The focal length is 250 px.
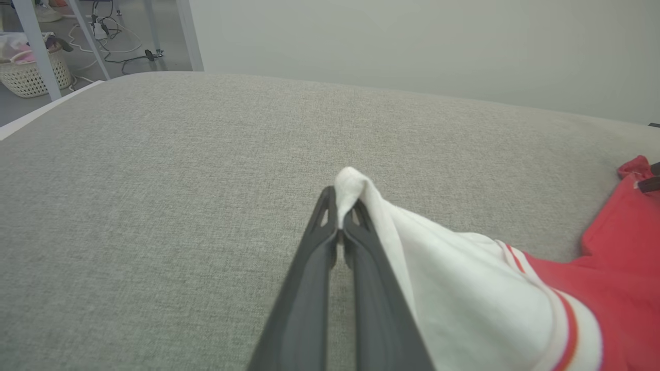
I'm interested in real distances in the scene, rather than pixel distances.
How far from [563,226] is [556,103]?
58.2 cm

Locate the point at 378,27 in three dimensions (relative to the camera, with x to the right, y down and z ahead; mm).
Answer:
(98, -309, 515)

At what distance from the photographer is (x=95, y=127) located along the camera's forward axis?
0.239m

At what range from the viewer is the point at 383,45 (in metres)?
0.538

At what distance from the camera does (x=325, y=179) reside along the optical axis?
202mm

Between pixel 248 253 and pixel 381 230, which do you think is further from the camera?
pixel 248 253

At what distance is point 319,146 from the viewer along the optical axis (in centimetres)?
23.3

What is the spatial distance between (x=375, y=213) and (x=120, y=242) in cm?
16.2

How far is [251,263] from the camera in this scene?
0.488 ft

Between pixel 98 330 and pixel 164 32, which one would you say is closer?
pixel 98 330

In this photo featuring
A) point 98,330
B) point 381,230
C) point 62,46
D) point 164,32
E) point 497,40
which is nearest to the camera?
point 381,230

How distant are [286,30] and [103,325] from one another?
22.45 inches

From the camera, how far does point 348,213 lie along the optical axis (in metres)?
0.086

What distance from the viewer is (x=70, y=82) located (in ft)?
3.356

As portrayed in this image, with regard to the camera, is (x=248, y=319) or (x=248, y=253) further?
(x=248, y=253)

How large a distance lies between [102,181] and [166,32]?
79.43 inches

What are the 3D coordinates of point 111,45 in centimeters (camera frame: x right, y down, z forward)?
(-129.9, -77.7, 141.7)

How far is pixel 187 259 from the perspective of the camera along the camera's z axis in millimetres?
148

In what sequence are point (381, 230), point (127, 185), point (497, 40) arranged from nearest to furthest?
point (381, 230)
point (127, 185)
point (497, 40)

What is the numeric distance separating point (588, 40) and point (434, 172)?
587mm

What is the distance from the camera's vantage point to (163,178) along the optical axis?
191 mm

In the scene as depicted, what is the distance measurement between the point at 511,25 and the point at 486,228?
0.523 metres

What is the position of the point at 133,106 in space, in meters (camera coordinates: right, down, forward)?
(-0.217, -0.076, 0.269)
